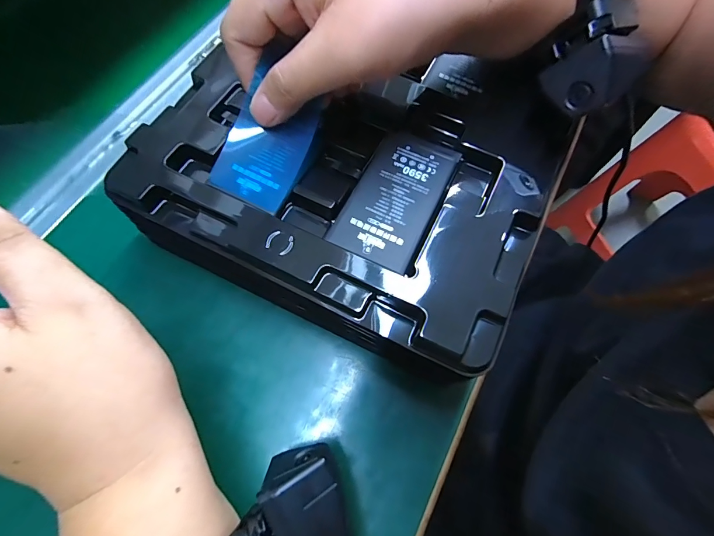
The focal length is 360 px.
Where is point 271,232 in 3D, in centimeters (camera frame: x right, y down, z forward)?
(-4.2, -1.7, 17.4)

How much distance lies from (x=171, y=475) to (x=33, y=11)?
1.743ft

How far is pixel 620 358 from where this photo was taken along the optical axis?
171mm

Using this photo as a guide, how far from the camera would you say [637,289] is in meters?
0.185

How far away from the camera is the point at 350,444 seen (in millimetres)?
196

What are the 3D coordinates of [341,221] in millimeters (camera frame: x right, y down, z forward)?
(-8, -24, 184)

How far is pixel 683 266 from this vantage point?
0.577ft

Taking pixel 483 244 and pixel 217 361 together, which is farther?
pixel 217 361

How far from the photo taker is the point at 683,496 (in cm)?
13.6

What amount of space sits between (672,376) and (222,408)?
0.225 metres

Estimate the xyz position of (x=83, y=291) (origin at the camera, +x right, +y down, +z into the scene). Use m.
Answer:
(-0.100, 0.009, 0.130)

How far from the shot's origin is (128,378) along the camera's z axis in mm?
130

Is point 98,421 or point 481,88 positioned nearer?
point 98,421

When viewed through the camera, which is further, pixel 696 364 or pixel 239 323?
pixel 239 323

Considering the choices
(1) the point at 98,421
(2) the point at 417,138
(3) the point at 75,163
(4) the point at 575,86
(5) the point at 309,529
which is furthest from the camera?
(3) the point at 75,163

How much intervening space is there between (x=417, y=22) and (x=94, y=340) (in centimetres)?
17.0

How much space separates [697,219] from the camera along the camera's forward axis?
0.605 feet

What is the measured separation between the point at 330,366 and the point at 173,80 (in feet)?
0.934

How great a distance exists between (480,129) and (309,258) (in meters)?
0.138

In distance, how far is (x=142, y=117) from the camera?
0.965 ft

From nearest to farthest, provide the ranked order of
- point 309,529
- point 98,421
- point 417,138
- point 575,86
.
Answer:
point 98,421 < point 309,529 < point 575,86 < point 417,138

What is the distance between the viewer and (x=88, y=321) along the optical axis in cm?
12.5
